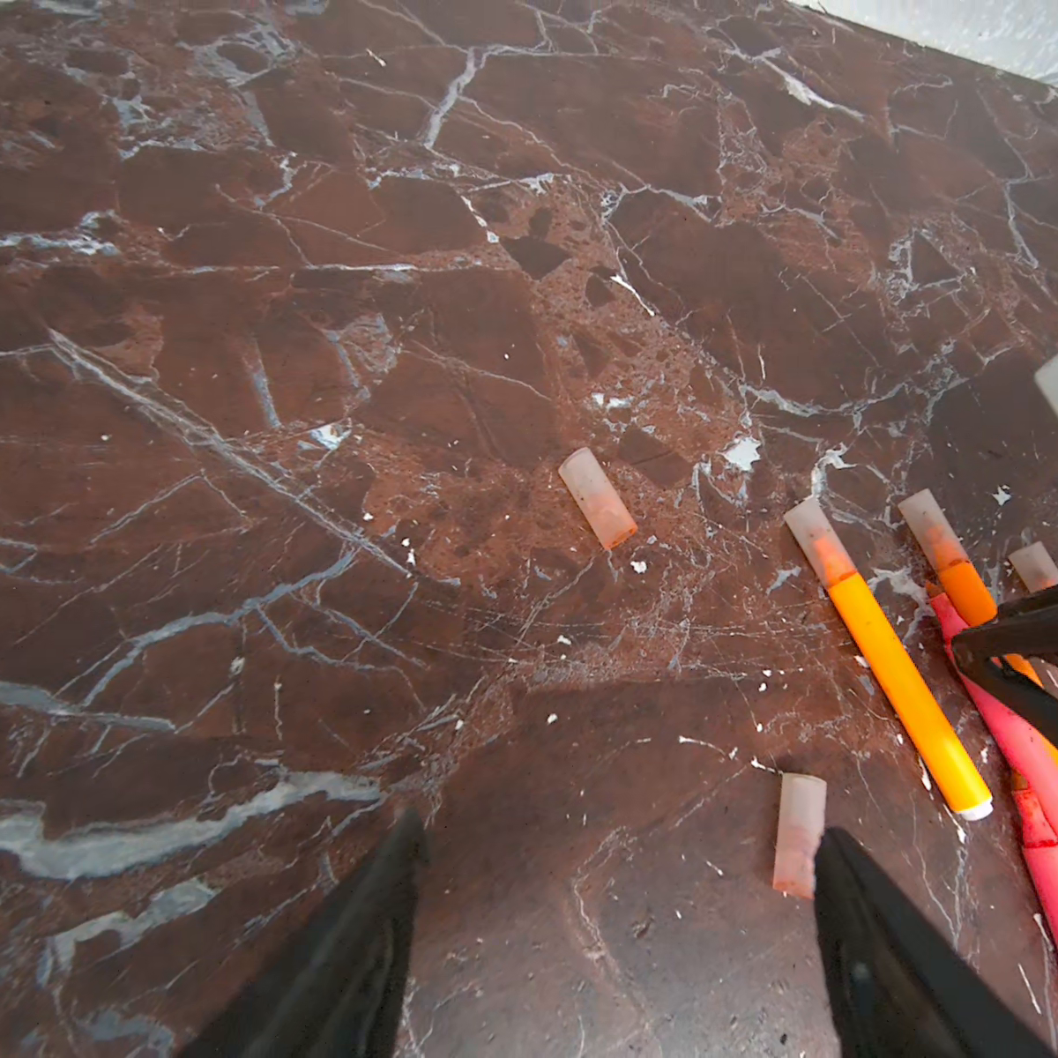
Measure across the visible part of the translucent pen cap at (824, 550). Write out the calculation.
Real size ≈ 3.6 cm
Edge pixels: (797, 504), (841, 579)
Size in the image = √((841 − 797)² + (579 − 504)²) = 87 px
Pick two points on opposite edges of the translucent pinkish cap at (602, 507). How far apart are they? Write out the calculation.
Real size ≈ 3.7 cm
Edge pixels: (571, 456), (623, 541)
Size in the image = √((623 − 571)² + (541 − 456)²) = 100 px
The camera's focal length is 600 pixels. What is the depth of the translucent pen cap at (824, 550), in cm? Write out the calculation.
Depth = focal length × real size ÷ size in the image = 600 × 3.6 ÷ 87 = 24.8 cm
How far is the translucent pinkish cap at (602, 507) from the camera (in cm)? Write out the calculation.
Depth = focal length × real size ÷ size in the image = 600 × 3.7 ÷ 100 = 22.2 cm
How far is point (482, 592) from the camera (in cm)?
21.3
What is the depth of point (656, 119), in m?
0.350
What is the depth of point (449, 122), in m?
0.295
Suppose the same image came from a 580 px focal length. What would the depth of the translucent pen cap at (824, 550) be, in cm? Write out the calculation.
Depth = focal length × real size ÷ size in the image = 580 × 3.6 ÷ 87 = 24.0 cm
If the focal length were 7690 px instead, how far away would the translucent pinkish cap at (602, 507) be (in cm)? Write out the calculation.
Depth = focal length × real size ÷ size in the image = 7690 × 3.7 ÷ 100 = 284.5 cm
